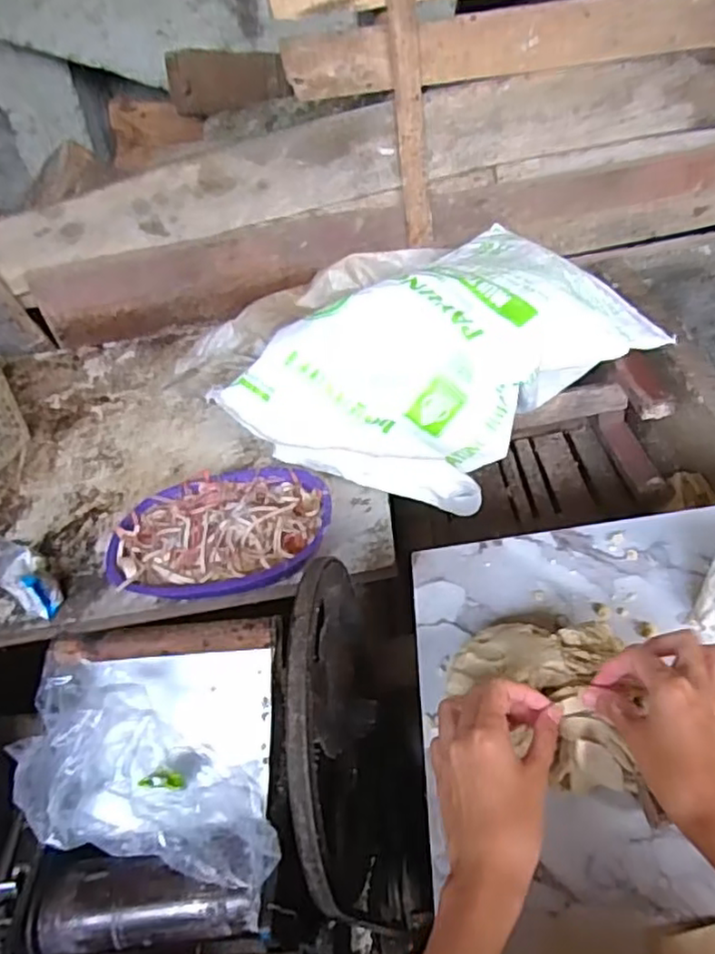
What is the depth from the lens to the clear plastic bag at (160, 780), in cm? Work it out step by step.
Edge pixels: (14, 778), (269, 778)
True span across the view: about 18.0 cm
Span in the image = 269 - 14 = 255 px
Focal length: about 650 px
Depth = focal length * true span / span in the image = 650 * 18.0 / 255 = 45.9 cm
